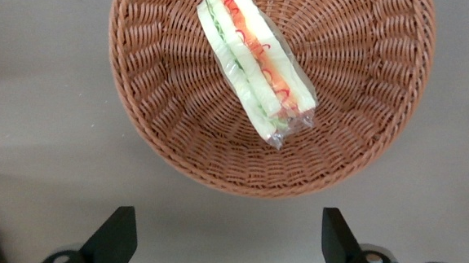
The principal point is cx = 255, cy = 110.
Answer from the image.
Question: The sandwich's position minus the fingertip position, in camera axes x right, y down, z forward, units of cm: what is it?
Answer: (1.4, -8.3, 7.8)

